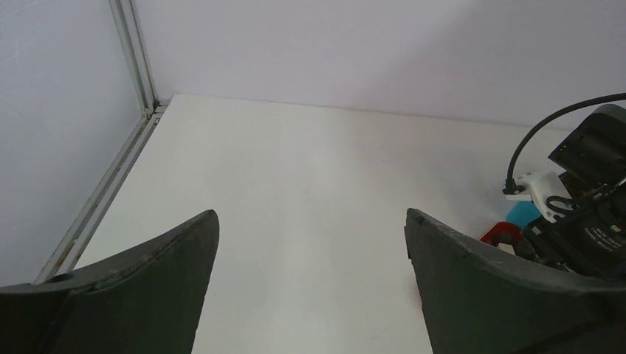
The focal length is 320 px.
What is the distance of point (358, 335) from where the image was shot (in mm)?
378

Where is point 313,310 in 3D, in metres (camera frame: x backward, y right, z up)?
(-0.393, -0.002, -0.165)

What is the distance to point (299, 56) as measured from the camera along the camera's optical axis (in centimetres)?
64.8

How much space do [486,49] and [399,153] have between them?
11.18 inches

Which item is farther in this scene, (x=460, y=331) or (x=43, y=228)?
(x=43, y=228)

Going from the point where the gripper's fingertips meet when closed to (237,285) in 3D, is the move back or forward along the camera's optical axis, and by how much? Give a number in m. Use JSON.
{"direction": "forward", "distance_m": 0.255}

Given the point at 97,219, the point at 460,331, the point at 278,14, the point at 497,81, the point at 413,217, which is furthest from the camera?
the point at 497,81

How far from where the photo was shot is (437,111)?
29.54 inches

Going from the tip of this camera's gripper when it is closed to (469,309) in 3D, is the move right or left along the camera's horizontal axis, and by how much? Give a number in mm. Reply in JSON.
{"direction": "right", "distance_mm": 45}

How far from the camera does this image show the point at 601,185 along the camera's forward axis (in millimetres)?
304

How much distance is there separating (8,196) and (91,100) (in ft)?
0.684

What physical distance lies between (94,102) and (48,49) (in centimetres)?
11.6

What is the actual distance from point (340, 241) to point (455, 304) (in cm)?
38.0

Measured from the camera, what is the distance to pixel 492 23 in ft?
2.018

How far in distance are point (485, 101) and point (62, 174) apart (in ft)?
2.737

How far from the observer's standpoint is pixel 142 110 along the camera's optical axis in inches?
27.12

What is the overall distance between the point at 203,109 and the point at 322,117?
0.841 ft

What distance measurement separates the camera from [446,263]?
0.338 feet

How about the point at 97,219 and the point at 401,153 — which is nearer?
the point at 97,219

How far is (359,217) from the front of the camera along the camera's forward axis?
50.9 centimetres

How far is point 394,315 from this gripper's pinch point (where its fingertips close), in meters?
0.314

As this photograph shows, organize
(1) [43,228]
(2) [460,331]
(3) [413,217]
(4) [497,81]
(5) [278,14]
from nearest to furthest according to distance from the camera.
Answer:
(2) [460,331]
(3) [413,217]
(1) [43,228]
(5) [278,14]
(4) [497,81]

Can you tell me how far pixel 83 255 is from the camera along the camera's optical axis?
41.1 centimetres

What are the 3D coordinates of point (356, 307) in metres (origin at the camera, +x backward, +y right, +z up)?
(-0.401, 0.053, -0.165)

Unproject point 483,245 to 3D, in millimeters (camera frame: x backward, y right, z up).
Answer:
(-98, 53, -21)

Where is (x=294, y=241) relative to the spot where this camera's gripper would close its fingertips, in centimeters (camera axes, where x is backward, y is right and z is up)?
(-31.4, -2.8, -7.5)

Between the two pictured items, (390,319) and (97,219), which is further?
(97,219)
